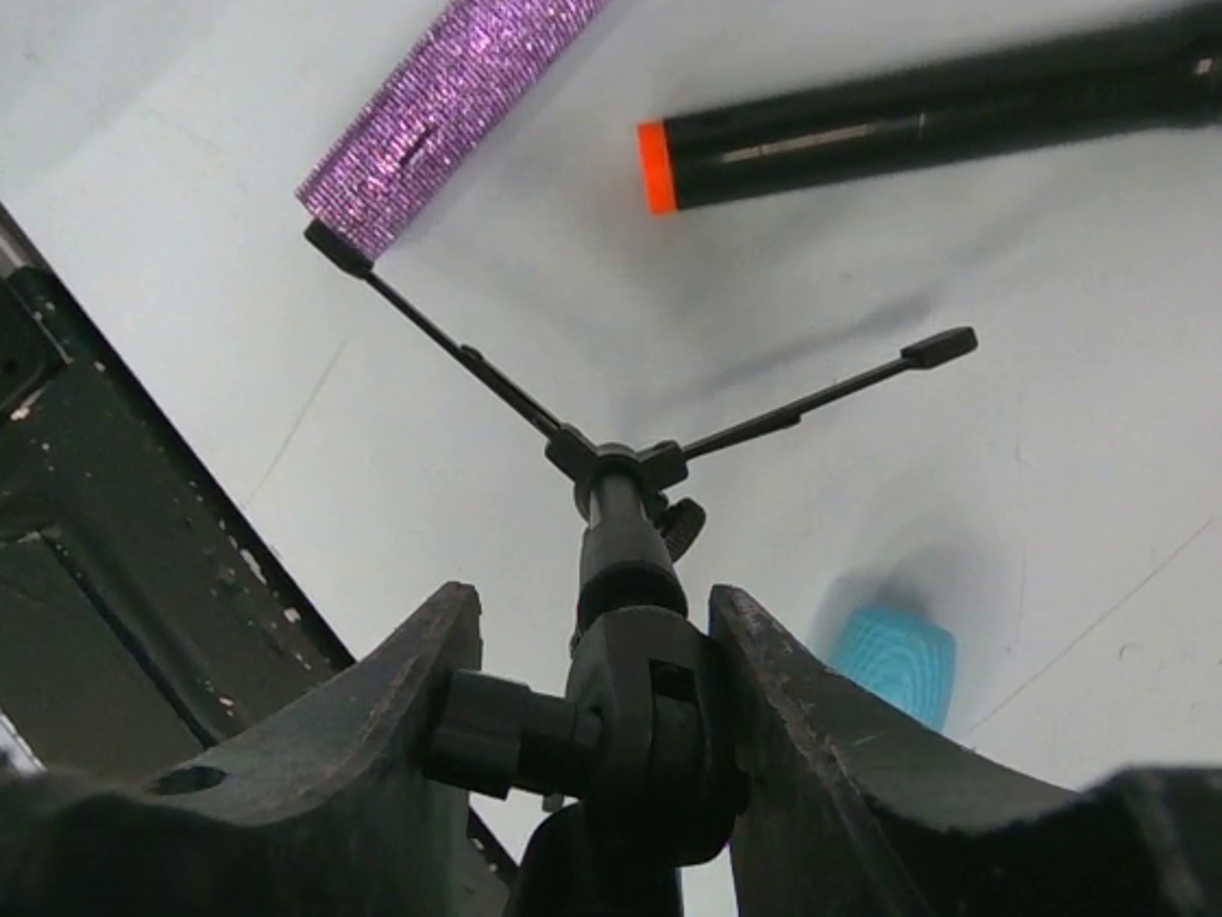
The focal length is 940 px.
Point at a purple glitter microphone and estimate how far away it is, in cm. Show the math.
Location: (519, 11)
Endpoints: (418, 44), (501, 118)
Size in pixels = sqrt((501 - 418)**2 + (118 - 44)**2) = 111 px
Actual size ~ 3.7 cm
Distance from the camera = focal length * actual size / size in pixels = 940 * 3.7 / 111 = 31.3 cm
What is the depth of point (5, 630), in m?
0.366
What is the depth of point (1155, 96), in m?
0.304
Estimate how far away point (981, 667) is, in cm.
34.5
